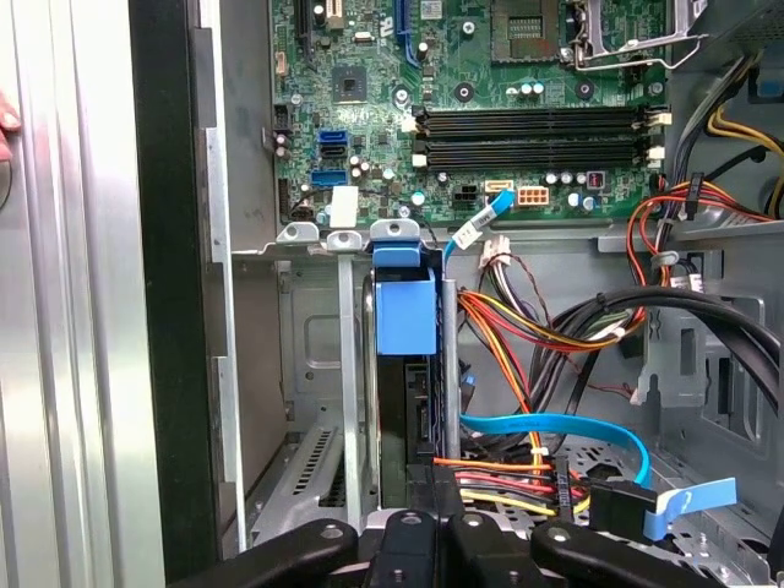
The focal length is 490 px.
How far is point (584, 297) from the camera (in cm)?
32.2
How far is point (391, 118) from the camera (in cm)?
30.4
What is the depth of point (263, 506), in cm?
21.8
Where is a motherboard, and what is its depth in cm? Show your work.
Location: (431, 104)
Edge pixels: (275, 113), (660, 113)
Size in pixels = 660 - 275 = 385 px
Real size ≈ 23.3 cm
Distance = focal length * real size / size in pixels = 490 * 23.3 / 385 = 29.7 cm
